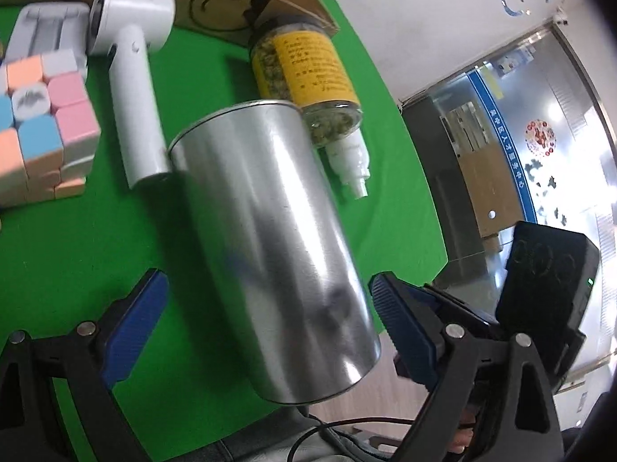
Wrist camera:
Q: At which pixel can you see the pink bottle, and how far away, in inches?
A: no pink bottle in this image
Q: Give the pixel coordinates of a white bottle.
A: (x=350, y=162)
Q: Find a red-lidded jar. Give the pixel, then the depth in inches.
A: red-lidded jar not visible
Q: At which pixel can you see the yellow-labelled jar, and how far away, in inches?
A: (x=306, y=73), 8 inches
